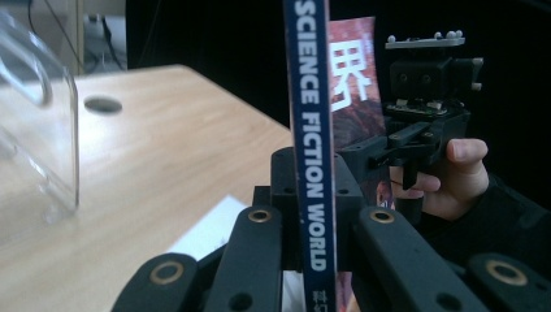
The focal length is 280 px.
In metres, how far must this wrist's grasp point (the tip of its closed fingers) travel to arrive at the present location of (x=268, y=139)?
0.407

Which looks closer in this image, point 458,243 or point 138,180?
point 458,243

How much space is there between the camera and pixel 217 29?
148.5 centimetres

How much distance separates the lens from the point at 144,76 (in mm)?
540

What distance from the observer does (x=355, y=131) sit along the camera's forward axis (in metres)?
0.187

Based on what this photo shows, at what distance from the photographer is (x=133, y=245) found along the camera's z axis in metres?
0.268

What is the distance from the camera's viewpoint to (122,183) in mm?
320

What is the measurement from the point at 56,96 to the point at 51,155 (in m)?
0.069

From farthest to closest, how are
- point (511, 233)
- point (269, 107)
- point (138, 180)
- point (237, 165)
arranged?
point (269, 107)
point (237, 165)
point (138, 180)
point (511, 233)

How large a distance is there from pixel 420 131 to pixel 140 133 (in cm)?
35.8

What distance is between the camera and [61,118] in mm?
225

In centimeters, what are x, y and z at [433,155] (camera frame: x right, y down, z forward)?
(11.2, 0.0, 20.0)

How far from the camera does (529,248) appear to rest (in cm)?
26.6

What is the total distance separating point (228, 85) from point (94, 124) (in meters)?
1.222

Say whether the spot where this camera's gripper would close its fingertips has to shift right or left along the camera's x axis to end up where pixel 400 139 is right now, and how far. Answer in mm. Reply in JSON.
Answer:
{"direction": "right", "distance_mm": 76}

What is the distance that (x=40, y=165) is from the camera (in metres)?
0.282

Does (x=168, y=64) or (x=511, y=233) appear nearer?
(x=511, y=233)

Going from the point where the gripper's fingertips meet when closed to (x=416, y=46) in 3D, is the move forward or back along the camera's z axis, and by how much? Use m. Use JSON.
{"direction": "forward", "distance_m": 0.123}

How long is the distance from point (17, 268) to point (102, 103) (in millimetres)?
272

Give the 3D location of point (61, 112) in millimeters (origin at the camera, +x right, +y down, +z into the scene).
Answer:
(-170, -34, 221)

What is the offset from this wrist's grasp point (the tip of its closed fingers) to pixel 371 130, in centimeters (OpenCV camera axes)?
(5.7, -2.5, 8.3)

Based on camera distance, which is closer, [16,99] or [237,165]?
[16,99]

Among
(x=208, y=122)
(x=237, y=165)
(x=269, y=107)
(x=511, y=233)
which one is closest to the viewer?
(x=511, y=233)

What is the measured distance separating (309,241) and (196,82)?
0.589m

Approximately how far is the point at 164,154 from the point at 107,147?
69 mm

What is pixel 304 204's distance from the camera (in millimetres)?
63

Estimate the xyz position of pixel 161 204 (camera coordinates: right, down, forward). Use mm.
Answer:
(-129, 55, 318)
